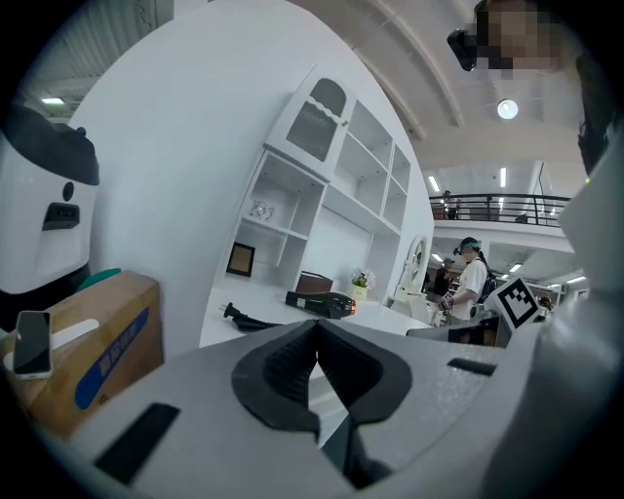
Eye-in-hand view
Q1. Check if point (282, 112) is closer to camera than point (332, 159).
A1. Yes

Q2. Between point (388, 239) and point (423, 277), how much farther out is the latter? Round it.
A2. 98 cm

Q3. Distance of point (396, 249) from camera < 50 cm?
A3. No

